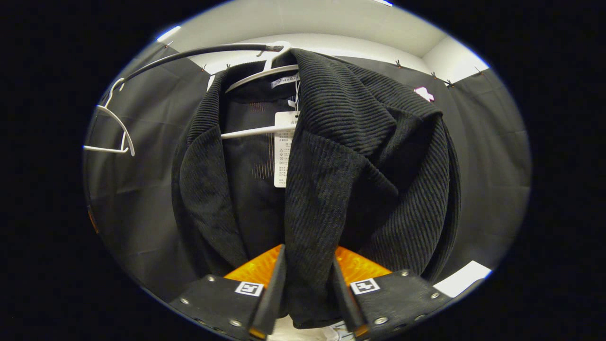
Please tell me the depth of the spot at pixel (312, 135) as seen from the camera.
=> 4.1 inches
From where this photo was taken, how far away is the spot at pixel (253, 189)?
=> 6.5 inches
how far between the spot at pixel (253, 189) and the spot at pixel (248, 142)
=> 2.5 inches
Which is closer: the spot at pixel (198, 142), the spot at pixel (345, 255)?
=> The spot at pixel (345, 255)
